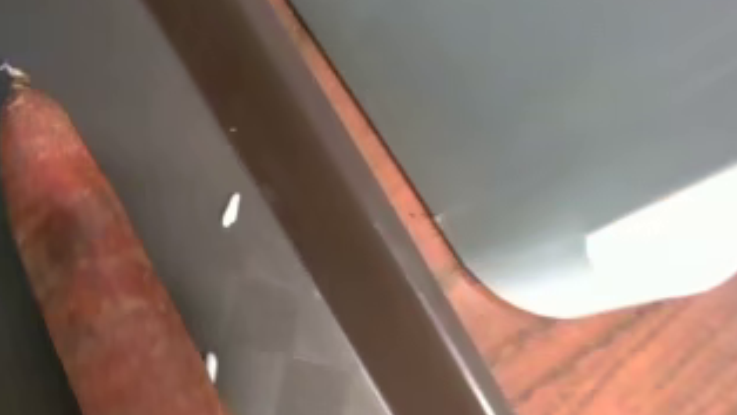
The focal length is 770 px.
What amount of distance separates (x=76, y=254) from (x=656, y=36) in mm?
84

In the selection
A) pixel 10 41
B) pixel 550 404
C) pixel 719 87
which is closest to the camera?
pixel 719 87

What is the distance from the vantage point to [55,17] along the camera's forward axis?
0.442 feet

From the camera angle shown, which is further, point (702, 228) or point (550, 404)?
point (550, 404)

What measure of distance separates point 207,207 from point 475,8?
56 millimetres

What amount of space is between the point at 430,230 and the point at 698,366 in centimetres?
7.1

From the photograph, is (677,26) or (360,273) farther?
(360,273)

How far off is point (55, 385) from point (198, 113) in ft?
0.184

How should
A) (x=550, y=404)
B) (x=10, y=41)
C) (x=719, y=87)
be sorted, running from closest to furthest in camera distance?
(x=719, y=87)
(x=10, y=41)
(x=550, y=404)

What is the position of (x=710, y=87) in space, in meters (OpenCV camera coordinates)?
(0.040, -0.014, 0.102)

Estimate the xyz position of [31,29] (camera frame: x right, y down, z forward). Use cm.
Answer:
(-6.1, -3.2, 13.2)

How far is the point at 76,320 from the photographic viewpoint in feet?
0.364

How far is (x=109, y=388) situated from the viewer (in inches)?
4.30

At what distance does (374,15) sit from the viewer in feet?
0.458

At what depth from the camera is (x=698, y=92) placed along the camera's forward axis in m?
0.103

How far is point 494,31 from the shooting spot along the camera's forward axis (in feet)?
0.403

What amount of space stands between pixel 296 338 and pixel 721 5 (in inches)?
3.26

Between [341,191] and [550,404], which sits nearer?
[341,191]

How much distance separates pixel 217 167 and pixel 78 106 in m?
0.027

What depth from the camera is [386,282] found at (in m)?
0.140

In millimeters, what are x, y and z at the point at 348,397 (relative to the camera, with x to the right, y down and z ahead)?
(-4, 36, 143)

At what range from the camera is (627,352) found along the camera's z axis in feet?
0.572

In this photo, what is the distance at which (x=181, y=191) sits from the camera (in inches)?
5.41
